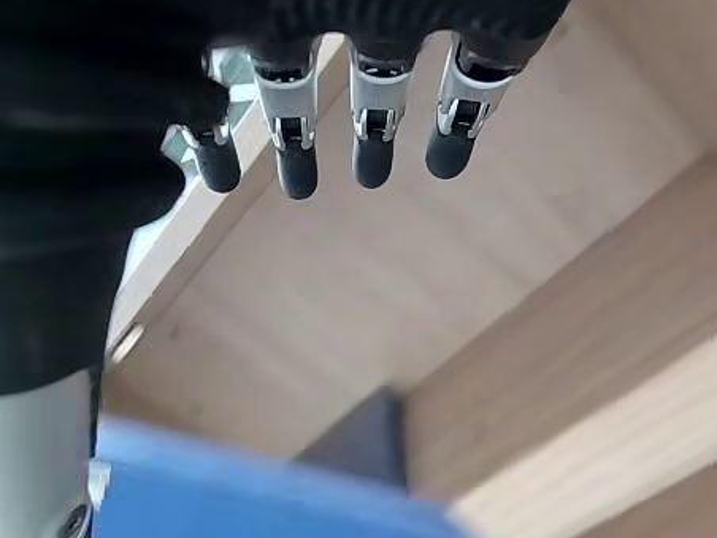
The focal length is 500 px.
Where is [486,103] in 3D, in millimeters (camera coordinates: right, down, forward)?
(36, -48, 156)

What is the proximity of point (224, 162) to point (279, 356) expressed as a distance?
2.041 feet

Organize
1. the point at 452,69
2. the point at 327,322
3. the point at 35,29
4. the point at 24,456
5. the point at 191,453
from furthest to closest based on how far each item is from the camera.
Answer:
the point at 327,322
the point at 191,453
the point at 452,69
the point at 24,456
the point at 35,29

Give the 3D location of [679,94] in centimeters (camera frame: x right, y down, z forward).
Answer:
(31.0, -17.0, 55.3)

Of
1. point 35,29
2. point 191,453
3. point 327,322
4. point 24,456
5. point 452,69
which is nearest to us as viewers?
point 35,29

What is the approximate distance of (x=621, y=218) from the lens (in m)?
0.684

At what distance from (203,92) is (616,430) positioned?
512 millimetres

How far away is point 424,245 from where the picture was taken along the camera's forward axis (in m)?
0.699

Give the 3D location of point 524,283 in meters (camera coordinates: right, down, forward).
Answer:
(0.219, 0.021, 0.717)

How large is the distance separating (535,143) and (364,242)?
0.233 meters

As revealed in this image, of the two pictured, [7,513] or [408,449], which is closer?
[7,513]

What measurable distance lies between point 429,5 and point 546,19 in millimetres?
25

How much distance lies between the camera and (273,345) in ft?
2.478

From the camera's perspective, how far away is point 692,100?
0.540m

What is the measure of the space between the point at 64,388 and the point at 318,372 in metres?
0.732

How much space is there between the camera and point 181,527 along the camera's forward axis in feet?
0.540

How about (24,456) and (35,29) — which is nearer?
(35,29)

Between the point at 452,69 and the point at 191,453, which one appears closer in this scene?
the point at 452,69

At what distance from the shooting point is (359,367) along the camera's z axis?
774mm

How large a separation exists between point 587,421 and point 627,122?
0.348 meters

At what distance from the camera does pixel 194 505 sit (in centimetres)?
16.6

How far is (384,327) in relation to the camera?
2.448 ft

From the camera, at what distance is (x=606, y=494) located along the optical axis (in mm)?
444
